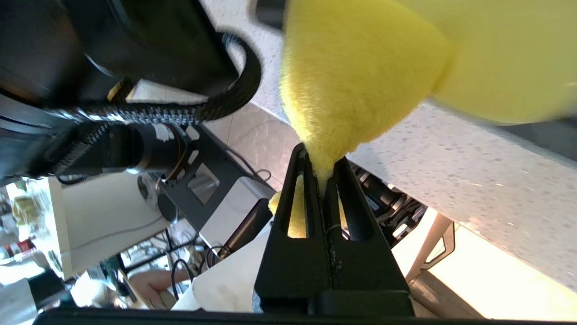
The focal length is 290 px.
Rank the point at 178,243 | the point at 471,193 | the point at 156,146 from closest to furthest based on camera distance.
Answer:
the point at 471,193, the point at 156,146, the point at 178,243

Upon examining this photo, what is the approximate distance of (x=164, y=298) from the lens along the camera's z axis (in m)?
2.001

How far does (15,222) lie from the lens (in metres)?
1.384

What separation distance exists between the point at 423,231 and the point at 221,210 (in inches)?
29.35

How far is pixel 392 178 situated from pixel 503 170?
103 mm

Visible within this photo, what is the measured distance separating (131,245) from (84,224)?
274mm

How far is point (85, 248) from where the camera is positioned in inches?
56.21

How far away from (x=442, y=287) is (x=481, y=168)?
104.8 centimetres

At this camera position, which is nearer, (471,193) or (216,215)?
(471,193)

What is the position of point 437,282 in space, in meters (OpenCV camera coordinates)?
(0.575, 0.466, 1.122)

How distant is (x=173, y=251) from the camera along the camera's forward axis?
7.690 ft

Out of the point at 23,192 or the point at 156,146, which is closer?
the point at 156,146

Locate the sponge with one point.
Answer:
[352,85]

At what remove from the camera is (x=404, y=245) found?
101.9cm

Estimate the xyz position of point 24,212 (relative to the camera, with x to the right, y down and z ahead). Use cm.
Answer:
(-117.6, 22.3, 127.5)

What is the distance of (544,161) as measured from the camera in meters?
0.247

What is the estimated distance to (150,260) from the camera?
7.265 ft

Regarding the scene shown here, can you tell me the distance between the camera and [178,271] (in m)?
2.287
